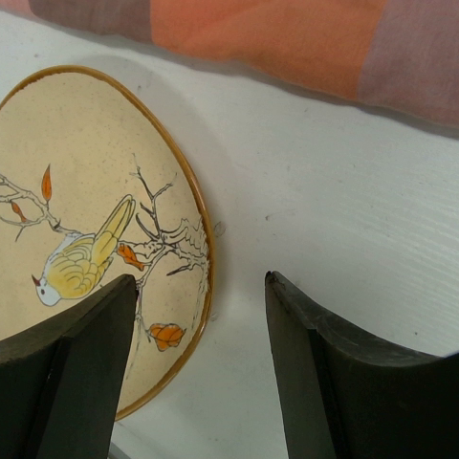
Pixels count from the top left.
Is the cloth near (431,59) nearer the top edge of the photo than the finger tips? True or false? true
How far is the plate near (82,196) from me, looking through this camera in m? 0.223
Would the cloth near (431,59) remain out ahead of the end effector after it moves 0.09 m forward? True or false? false
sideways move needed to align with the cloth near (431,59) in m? right: 0.080
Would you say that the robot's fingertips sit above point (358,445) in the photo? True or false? true
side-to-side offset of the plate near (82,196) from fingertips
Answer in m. left: 0.071
